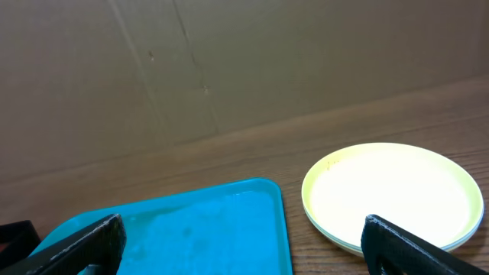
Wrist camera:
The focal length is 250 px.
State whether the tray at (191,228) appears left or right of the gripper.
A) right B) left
B)
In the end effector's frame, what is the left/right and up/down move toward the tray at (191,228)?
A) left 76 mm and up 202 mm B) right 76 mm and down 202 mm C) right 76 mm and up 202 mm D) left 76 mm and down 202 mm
D)
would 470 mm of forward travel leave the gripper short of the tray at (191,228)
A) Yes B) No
B)
